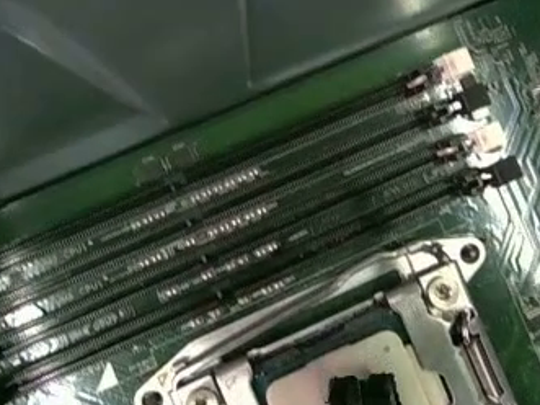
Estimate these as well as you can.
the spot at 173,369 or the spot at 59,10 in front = spot at 59,10
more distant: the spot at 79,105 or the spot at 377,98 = spot at 377,98
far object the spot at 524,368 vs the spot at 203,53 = spot at 524,368
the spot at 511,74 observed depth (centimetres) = 18.3
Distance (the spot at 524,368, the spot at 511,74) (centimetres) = 8.5
